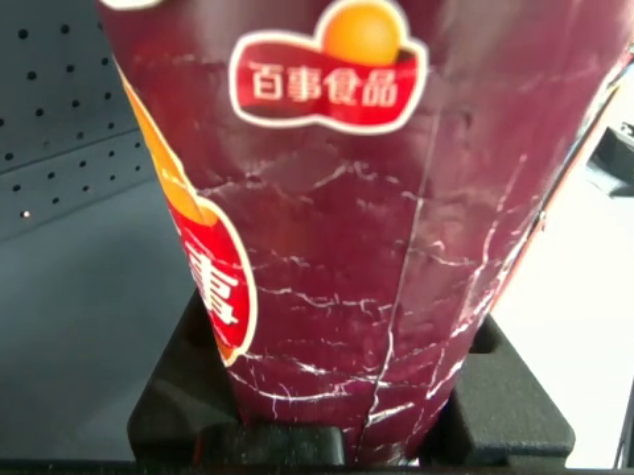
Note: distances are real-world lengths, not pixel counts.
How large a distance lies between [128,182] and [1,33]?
152mm

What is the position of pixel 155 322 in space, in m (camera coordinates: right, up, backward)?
(-0.111, -0.059, -0.293)

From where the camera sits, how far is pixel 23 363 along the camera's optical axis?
0.246 m

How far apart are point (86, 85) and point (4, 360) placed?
0.182m

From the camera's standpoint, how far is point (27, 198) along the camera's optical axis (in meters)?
0.295

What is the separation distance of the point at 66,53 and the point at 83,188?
4.23 inches

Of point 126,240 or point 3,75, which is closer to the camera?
point 3,75

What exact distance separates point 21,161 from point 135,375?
0.160 meters

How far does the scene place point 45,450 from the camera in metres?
0.218

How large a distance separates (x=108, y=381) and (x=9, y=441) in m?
0.056

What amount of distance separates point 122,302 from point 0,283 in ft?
0.261

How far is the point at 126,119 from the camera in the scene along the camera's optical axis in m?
0.325

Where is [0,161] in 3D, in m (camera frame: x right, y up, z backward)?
(-0.202, 0.049, -0.266)

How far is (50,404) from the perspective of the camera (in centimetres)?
23.5

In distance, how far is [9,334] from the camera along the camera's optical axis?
25.6cm

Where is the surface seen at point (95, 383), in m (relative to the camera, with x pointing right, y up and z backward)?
(-0.132, -0.087, -0.251)

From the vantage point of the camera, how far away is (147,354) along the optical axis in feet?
0.903

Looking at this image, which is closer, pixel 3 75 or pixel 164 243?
pixel 3 75

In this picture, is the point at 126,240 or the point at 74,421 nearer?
the point at 74,421

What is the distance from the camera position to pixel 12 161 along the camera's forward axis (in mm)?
273

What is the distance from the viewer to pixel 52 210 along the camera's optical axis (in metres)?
0.318
